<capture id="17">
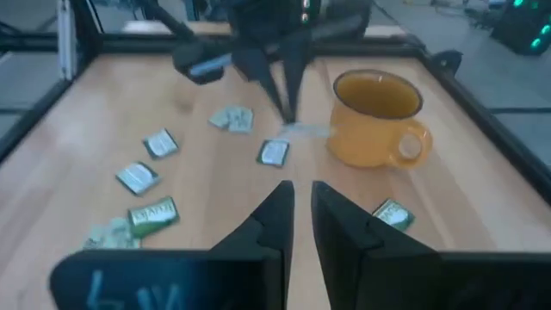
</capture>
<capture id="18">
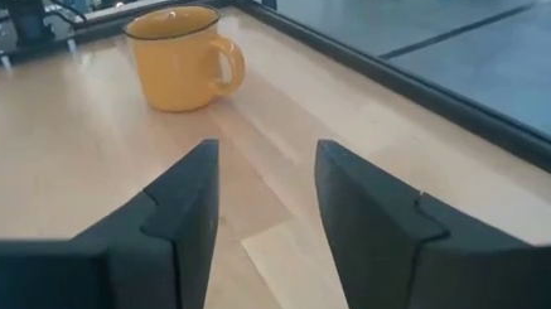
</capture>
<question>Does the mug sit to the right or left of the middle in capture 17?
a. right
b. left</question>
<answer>a. right</answer>
